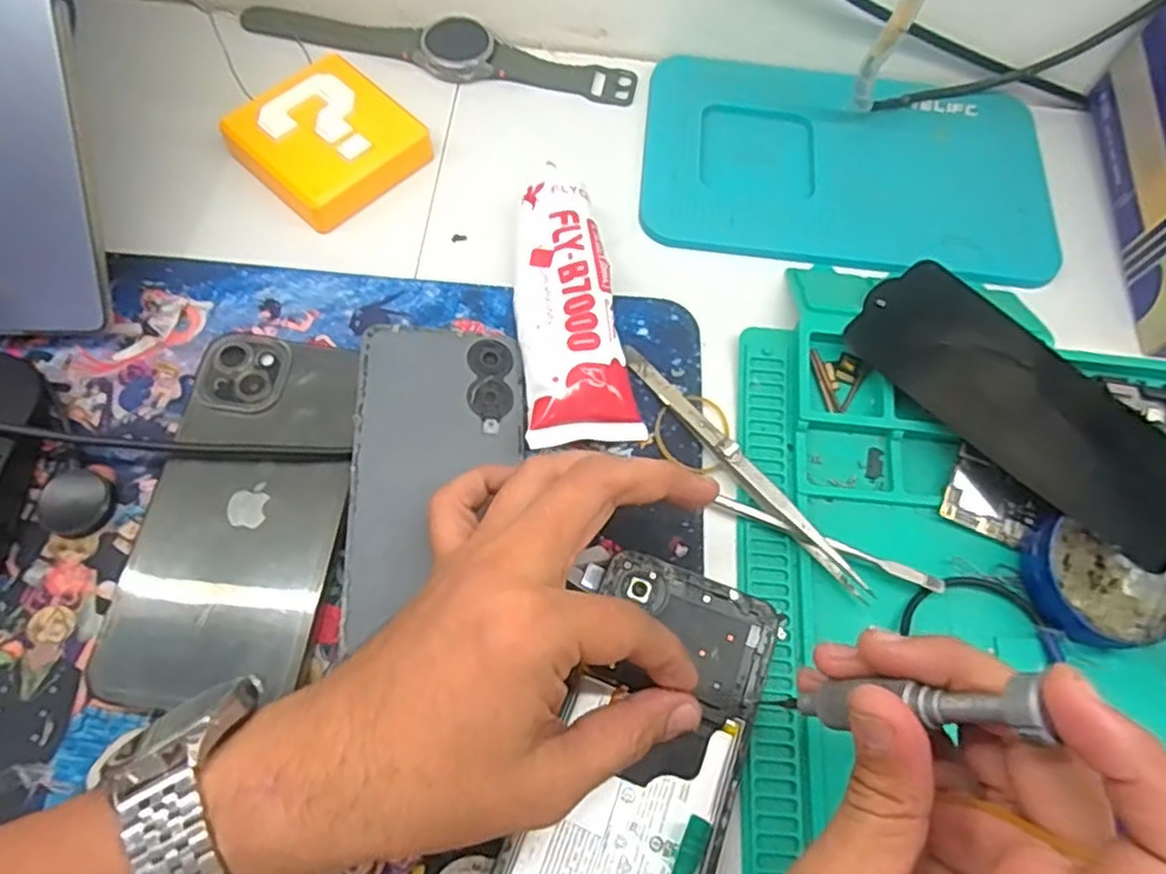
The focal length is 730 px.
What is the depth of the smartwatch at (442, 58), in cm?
42.8
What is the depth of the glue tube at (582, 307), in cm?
34.8
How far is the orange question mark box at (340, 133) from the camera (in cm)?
38.6
